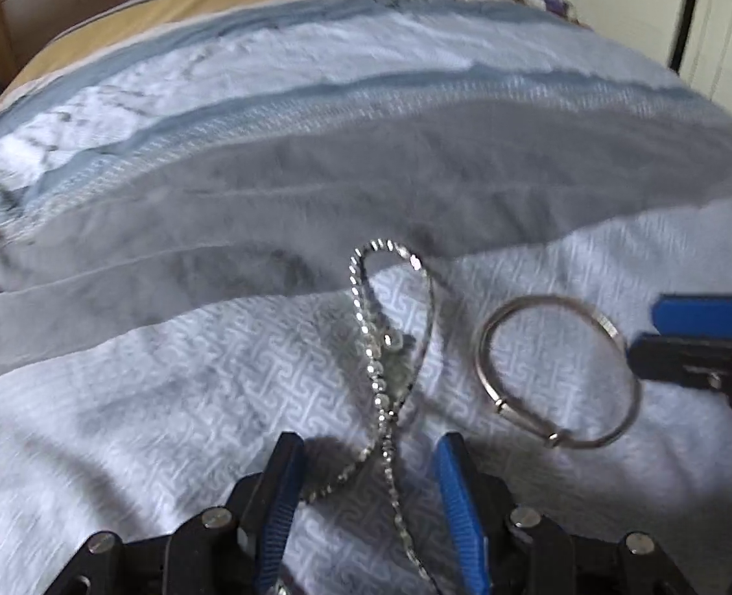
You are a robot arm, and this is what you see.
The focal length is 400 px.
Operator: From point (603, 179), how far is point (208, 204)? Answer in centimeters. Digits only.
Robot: 23.1
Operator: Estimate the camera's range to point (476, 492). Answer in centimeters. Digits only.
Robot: 8.2
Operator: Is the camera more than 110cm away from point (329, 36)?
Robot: no
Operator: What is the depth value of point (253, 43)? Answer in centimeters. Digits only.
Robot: 46.7
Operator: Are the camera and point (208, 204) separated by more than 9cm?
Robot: yes
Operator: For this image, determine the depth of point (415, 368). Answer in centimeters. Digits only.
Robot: 13.5
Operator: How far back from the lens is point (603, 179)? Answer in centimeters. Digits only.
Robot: 20.8
